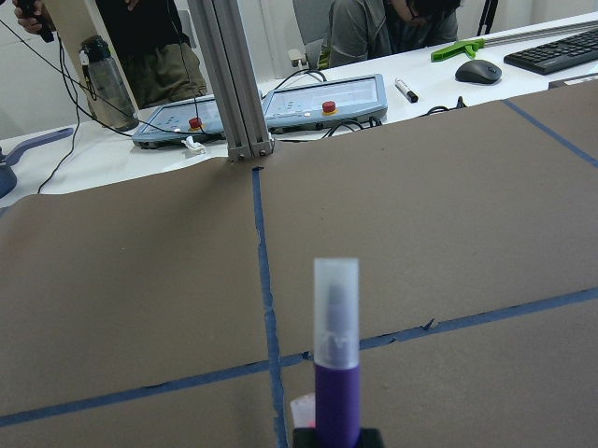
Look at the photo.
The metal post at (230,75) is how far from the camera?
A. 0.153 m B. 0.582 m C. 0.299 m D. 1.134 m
B

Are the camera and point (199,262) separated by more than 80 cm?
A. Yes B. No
B

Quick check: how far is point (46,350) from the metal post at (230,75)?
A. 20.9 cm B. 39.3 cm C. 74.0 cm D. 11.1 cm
B

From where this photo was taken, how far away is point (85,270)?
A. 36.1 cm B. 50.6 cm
B

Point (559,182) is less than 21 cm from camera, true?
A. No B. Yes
A

